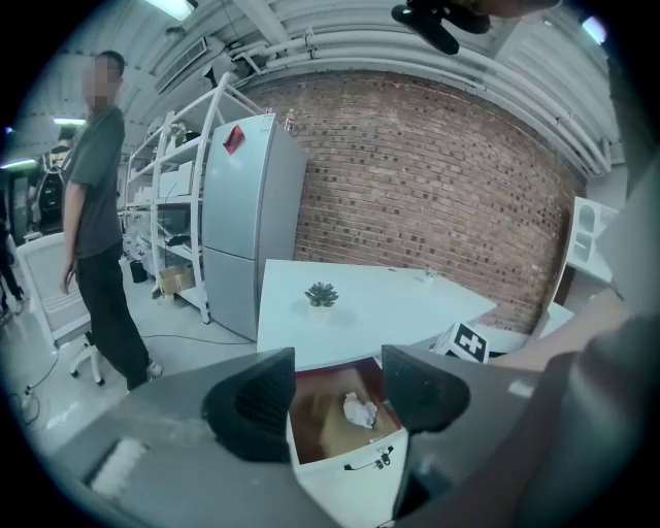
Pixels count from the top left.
Is point <392, 202> at less than 50 cm from the camera? Write 1 for yes and 0 for no.
0
What depth would a depth sensor at the camera report for point <360, 263>?
124.5 cm
Of point <317, 261> and point <464, 305>, is the latter farther from the camera? Write 1 for yes and 0 for no.
0
Is point <425, 149> at a shallower depth than point <254, 175>? Write 1 for yes and 0 for no.
0
Guess how far point <242, 161> is from the lens.
68.0 cm
